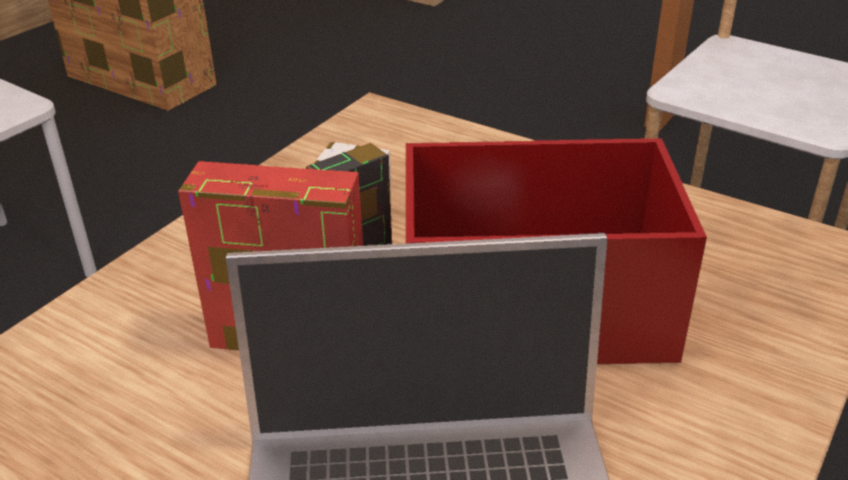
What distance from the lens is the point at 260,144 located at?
2754 millimetres

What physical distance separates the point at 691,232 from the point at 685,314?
0.101m

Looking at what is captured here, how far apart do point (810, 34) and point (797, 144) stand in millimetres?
1783

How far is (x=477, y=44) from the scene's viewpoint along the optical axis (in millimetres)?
3337

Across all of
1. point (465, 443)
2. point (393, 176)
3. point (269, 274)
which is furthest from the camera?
point (393, 176)

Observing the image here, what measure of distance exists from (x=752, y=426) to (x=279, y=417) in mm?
478

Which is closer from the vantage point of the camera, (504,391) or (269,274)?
(269,274)

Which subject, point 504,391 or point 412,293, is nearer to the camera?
point 412,293

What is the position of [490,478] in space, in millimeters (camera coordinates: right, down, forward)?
(63, 226, 861)

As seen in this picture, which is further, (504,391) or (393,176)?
(393,176)

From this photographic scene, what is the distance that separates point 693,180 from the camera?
246.2cm

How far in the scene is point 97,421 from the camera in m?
0.944

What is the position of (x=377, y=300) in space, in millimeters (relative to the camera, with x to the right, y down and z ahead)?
(-43, 56, 838)

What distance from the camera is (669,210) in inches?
39.67

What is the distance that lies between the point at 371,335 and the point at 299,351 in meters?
0.070

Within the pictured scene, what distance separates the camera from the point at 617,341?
38.72 inches

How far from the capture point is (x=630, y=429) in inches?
36.46

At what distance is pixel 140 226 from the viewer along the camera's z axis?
2406mm

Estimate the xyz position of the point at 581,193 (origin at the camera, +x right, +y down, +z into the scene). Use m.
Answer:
(0.190, -0.056, 1.100)

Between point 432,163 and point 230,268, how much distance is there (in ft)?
1.110

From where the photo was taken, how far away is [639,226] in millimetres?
1129

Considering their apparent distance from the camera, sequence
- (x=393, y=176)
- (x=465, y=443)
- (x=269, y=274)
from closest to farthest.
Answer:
1. (x=269, y=274)
2. (x=465, y=443)
3. (x=393, y=176)

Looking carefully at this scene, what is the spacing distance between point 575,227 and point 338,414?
1.325 feet
